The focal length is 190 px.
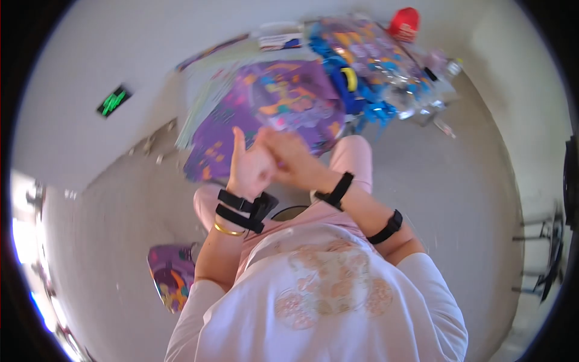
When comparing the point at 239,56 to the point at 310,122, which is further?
the point at 239,56

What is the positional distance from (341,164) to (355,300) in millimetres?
459

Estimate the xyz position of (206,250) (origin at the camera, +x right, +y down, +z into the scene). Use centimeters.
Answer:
(-17.3, 13.0, 31.3)

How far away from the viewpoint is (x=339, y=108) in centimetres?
69.1

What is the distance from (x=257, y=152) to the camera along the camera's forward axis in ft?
1.136

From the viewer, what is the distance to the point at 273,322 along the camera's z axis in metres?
0.150

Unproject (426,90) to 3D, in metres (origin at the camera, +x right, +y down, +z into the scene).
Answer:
(0.625, -0.442, 0.642)

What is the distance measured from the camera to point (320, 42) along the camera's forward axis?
0.781 m

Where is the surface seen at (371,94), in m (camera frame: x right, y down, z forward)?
(0.327, -0.379, 0.686)

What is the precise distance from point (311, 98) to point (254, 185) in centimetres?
52.3

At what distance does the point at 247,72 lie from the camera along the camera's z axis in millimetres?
705

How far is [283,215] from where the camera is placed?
64.9 centimetres

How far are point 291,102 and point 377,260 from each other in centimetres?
66.1

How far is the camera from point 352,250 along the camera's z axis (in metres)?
0.227

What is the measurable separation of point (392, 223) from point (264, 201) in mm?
249

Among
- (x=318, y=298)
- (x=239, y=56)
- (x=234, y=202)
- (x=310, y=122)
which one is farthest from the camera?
(x=239, y=56)

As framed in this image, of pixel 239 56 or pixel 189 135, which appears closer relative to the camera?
pixel 189 135

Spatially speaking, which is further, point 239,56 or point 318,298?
point 239,56

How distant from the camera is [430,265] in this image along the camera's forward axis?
0.222 m

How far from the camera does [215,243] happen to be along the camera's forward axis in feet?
1.037

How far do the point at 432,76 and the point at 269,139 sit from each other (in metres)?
1.124

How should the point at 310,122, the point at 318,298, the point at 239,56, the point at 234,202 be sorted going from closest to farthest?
the point at 318,298, the point at 234,202, the point at 310,122, the point at 239,56

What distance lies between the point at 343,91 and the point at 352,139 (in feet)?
0.718
